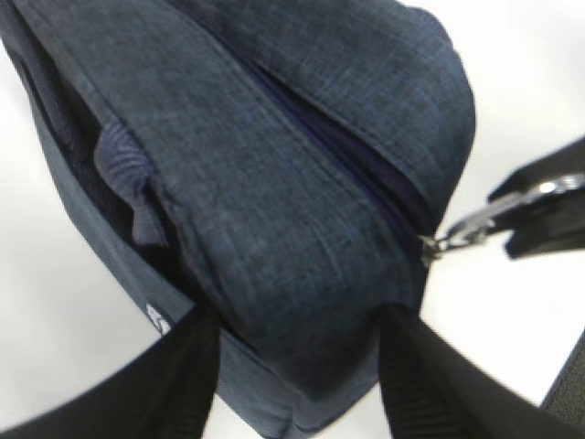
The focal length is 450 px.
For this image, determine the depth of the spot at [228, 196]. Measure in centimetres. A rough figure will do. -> Estimated at 11cm.
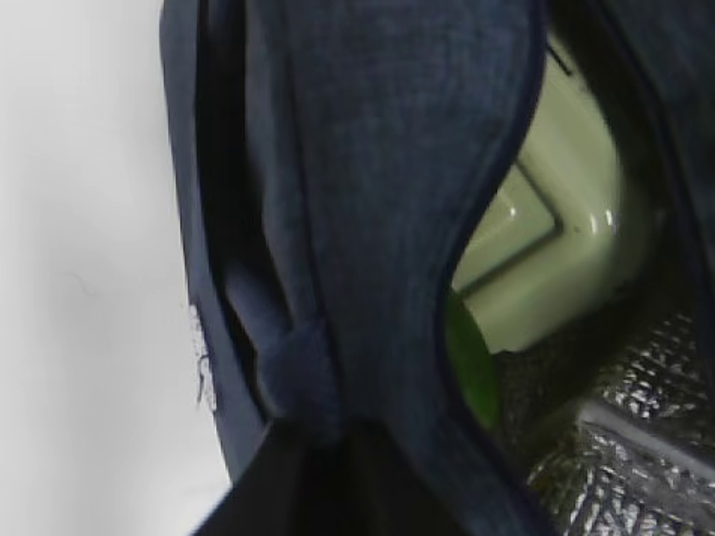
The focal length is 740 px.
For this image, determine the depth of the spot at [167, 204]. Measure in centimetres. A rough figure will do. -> Estimated at 34cm.
